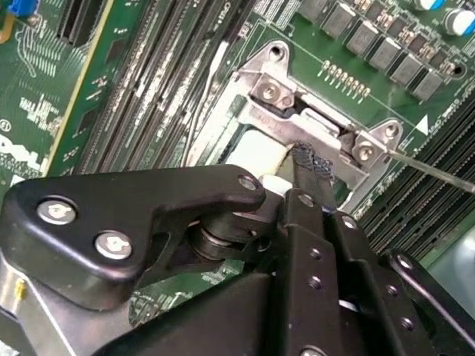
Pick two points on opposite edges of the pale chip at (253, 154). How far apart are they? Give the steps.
Physical span ≈ 1.9 cm
Endpoints: (237, 144), (277, 168)
Apparent span = sqrt((277 - 237)^2 + (168 - 144)^2) = 47 px
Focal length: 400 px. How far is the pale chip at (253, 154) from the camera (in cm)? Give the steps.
Distance = focal length * physical span / apparent span = 400 * 1.9 / 47 = 16.2 cm
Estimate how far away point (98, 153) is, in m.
0.168
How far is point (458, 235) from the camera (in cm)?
18.6
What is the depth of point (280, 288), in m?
0.080
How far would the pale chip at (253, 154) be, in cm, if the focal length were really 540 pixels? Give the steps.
Distance = focal length * physical span / apparent span = 540 * 1.9 / 47 = 21.8 cm
